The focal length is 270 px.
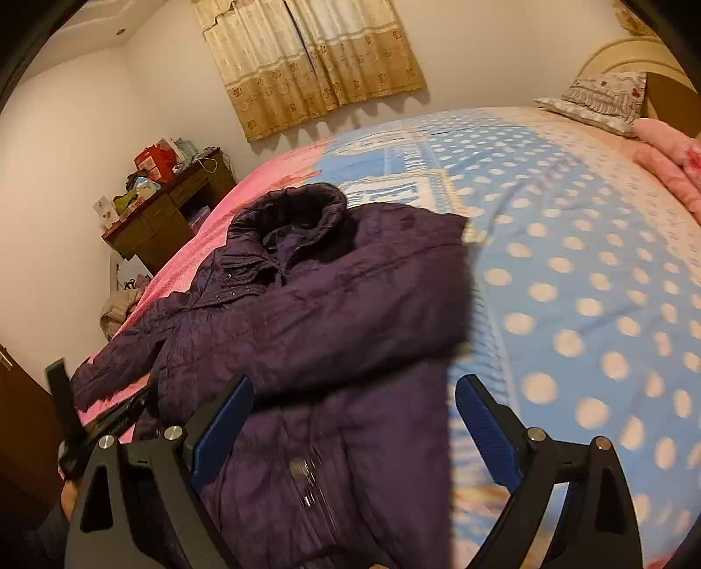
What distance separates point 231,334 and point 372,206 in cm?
26.7

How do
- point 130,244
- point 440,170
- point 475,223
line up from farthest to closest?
point 130,244 → point 440,170 → point 475,223

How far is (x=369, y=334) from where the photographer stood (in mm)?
219

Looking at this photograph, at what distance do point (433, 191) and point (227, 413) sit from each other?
47.7 cm

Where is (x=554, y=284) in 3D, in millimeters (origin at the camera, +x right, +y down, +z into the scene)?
(222, -18, 236)

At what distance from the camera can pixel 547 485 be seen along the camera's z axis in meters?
0.042

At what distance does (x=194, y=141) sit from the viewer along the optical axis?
179.3 cm

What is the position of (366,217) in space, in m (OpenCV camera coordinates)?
(0.021, -0.119, 0.372)

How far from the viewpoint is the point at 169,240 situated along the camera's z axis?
1.553 meters

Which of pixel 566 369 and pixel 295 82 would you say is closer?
pixel 566 369

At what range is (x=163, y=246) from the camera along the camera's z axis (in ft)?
4.991

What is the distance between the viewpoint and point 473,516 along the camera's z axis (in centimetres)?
13.0

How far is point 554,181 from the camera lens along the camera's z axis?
1.181ft

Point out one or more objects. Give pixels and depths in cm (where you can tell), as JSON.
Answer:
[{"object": "jacket", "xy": [316, 315], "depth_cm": 24.0}, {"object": "blue dotted sheet", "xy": [570, 285], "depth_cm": 22.6}, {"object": "pillow", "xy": [605, 101]}]

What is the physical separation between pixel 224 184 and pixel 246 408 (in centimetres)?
237.9

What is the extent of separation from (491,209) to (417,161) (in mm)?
305

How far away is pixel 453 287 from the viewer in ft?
0.766

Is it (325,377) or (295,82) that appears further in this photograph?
(295,82)
